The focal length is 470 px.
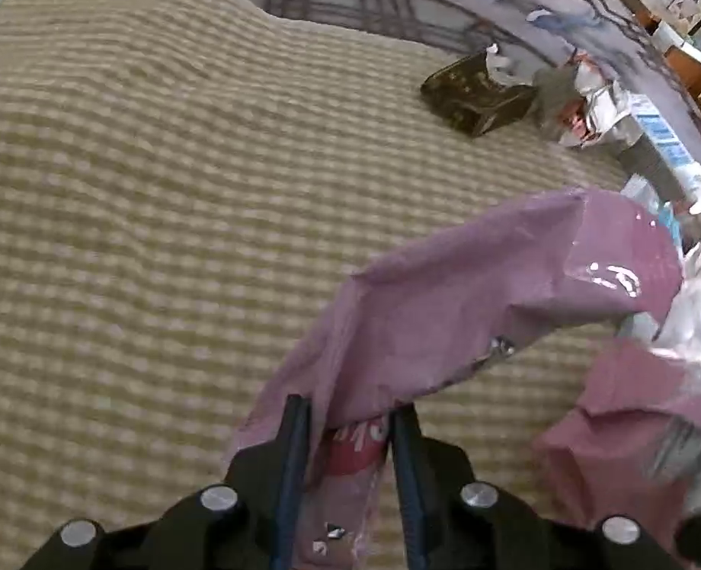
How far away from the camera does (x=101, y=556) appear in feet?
0.203

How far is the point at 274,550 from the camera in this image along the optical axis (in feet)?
0.227

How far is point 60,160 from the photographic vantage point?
0.590ft

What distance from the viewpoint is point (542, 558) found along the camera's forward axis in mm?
60

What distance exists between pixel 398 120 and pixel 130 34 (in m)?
0.170

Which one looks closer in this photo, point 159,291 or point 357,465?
point 357,465

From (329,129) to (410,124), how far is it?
53 millimetres

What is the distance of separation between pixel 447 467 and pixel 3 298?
19.0 centimetres

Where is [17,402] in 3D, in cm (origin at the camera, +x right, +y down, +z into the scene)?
(-13.5, 4.7, 15.0)

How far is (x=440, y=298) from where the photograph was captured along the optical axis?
0.346 ft

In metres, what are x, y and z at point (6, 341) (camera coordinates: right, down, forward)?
(-0.146, 0.024, 0.158)

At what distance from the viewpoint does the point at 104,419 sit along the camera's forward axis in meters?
0.158

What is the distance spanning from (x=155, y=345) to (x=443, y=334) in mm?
125

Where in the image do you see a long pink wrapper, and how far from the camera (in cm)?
(507, 285), 9.8 cm

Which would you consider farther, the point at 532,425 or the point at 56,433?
the point at 532,425

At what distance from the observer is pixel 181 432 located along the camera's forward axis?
6.52 inches

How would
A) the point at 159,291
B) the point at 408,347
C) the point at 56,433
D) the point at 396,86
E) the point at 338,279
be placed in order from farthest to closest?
1. the point at 396,86
2. the point at 338,279
3. the point at 159,291
4. the point at 56,433
5. the point at 408,347

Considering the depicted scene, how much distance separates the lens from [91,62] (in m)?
0.201
